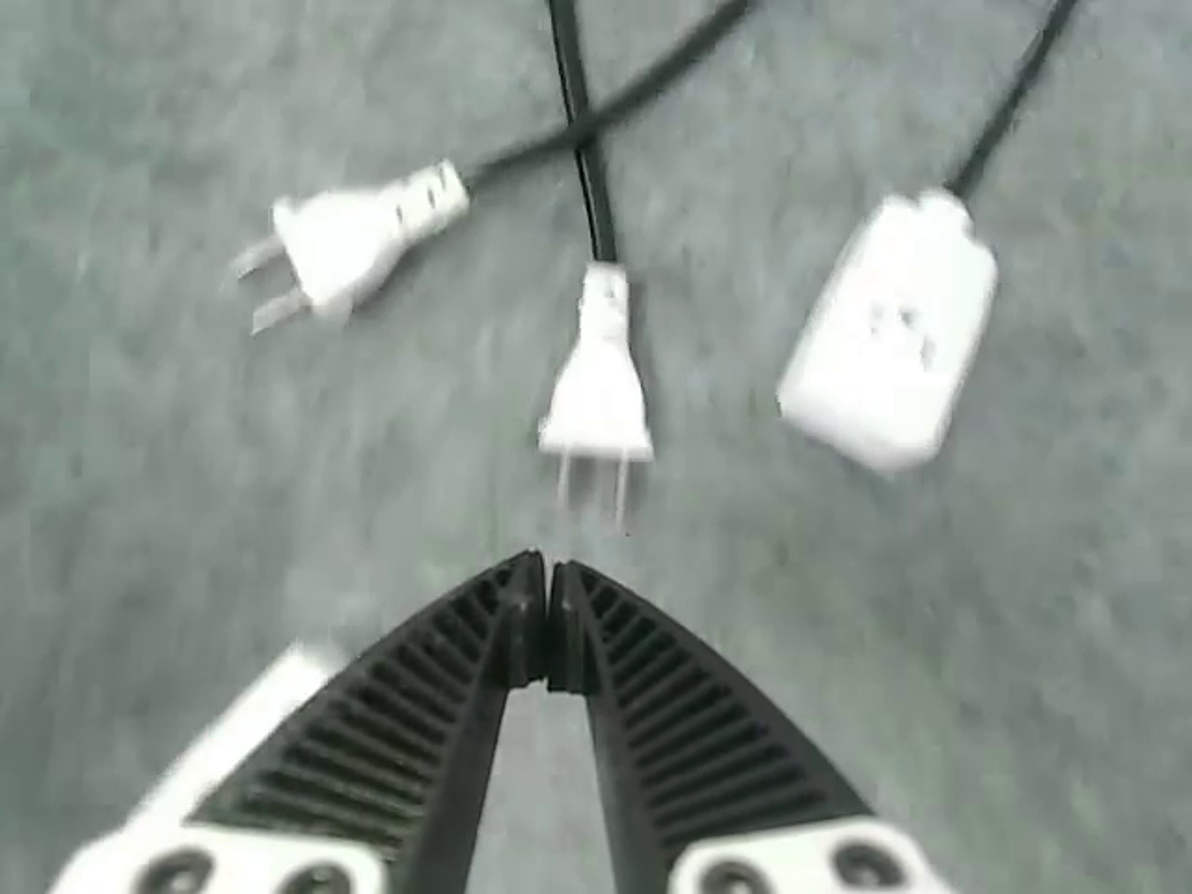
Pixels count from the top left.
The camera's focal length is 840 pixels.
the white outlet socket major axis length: 6.2cm
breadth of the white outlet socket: 3.3cm
